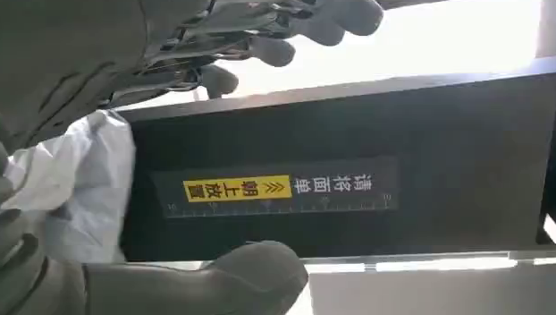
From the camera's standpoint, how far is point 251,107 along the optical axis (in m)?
0.276

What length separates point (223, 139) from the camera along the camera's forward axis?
290 mm

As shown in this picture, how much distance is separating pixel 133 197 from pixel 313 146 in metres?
0.164

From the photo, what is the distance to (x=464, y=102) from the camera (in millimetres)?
251

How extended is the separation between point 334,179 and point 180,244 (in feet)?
0.505

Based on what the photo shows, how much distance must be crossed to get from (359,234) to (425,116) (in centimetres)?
10.6

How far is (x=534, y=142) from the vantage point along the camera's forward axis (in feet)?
0.835

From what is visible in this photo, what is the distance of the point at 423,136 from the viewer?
26.5 cm

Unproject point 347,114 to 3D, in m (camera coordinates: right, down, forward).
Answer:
(0.048, -0.030, 0.266)

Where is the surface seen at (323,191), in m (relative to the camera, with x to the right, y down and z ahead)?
(0.035, 0.026, 0.295)

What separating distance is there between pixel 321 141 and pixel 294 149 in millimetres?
21

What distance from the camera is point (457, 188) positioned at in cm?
27.7

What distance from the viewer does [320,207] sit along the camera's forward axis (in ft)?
0.986

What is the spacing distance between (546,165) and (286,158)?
179mm

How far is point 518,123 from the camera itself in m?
0.251

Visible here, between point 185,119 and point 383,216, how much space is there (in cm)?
16.8

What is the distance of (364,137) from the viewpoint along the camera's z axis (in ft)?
0.890

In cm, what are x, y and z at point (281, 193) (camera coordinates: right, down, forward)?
(0.2, 2.8, 30.2)
